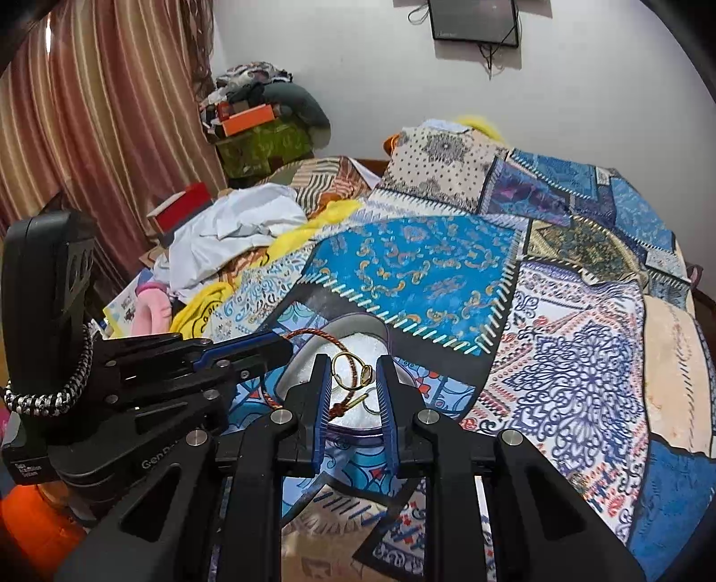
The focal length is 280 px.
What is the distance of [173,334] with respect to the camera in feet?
0.502

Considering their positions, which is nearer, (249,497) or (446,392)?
(249,497)

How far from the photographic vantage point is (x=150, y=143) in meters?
1.158

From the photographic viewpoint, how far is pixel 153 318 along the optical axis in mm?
520

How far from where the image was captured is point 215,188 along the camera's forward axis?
61.44 inches

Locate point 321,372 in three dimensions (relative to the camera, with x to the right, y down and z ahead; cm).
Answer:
(-1.1, 3.1, 11.1)

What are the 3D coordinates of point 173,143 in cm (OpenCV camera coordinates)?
(-107.4, -94.0, 125.3)

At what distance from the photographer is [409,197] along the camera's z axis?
527 millimetres

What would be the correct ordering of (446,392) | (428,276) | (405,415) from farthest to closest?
(428,276) → (446,392) → (405,415)

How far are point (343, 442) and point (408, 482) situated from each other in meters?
0.064

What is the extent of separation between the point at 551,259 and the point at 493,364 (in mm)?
172

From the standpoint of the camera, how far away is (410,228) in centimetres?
33.3

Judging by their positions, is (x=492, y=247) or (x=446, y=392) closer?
(x=446, y=392)

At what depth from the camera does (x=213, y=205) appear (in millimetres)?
768

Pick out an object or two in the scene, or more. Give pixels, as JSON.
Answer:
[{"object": "thin gold ring", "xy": [347, 370]}]

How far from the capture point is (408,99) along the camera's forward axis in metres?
1.154

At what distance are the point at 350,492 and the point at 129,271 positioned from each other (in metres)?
1.717

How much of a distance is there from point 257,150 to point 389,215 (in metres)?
1.157
